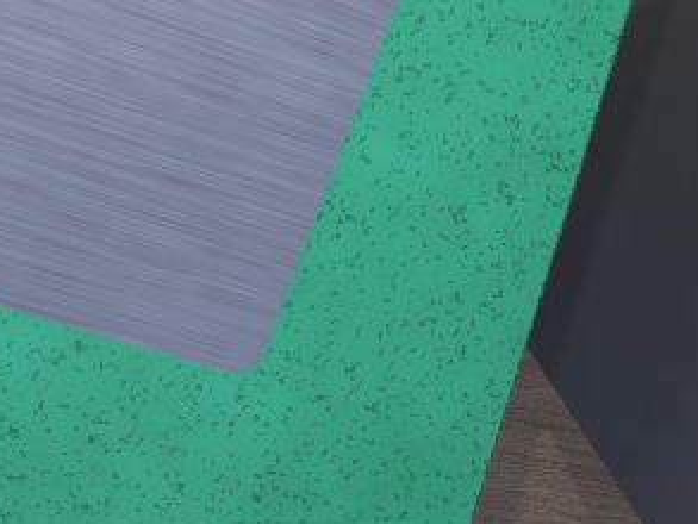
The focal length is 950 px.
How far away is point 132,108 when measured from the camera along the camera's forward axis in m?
0.380

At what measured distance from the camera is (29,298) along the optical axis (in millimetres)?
405

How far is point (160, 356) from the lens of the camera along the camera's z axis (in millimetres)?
424

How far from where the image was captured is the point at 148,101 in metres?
0.380

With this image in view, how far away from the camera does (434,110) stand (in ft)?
1.303
